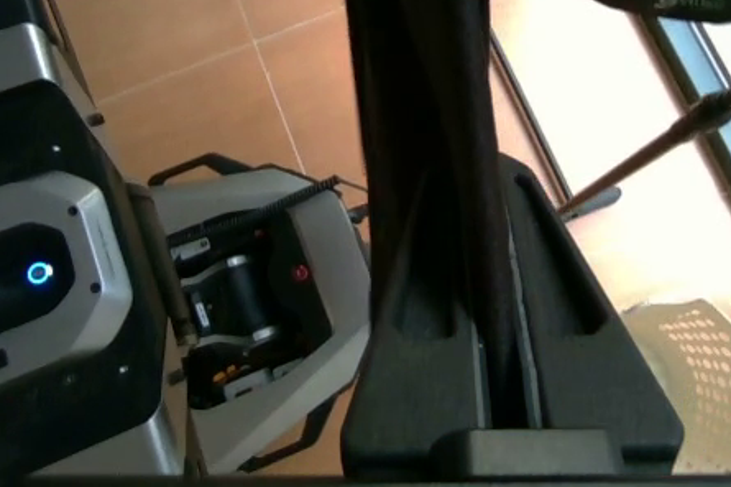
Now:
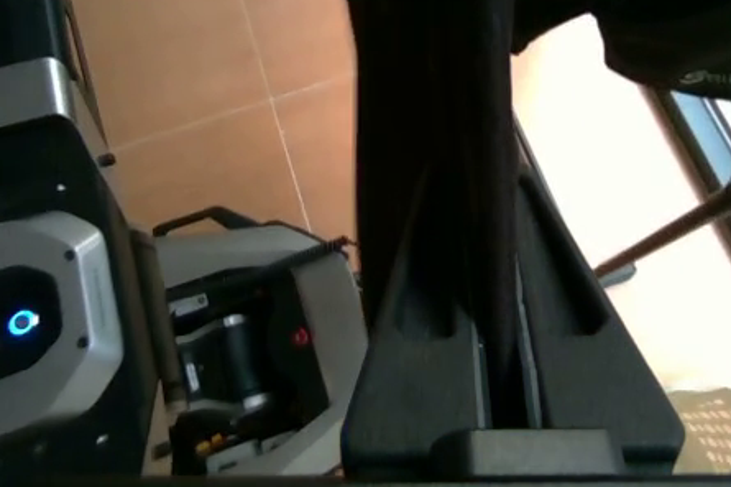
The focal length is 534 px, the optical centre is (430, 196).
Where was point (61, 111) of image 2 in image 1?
[46, 75]
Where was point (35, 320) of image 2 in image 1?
[50, 270]
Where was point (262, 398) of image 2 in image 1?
[269, 331]
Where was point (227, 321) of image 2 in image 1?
[230, 262]
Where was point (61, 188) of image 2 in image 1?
[56, 149]
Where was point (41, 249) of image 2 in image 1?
[46, 206]
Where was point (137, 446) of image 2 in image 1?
[155, 375]
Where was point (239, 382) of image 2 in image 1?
[246, 317]
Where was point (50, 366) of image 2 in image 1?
[68, 309]
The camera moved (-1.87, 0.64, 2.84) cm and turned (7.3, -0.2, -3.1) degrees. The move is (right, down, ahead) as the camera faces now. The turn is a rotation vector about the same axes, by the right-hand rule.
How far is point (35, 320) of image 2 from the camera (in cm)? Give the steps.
In image 1: (50, 270)
Lens distortion: small
Without the rotation = (50, 270) rotated by (-7.3, 0.2, 3.1) degrees = (38, 319)
Parallax in x = 38 − 35 = 3 px, too small to triangulate
Estimated depth ≈ 36.1 cm
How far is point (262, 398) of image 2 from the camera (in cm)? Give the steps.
In image 1: (269, 331)
Lens distortion: small
Without the rotation = (269, 331) rotated by (-7.3, 0.2, 3.1) degrees = (255, 397)
Parallax in x = 255 − 262 = -7 px, too small to triangulate
Estimated depth ≈ 96.2 cm
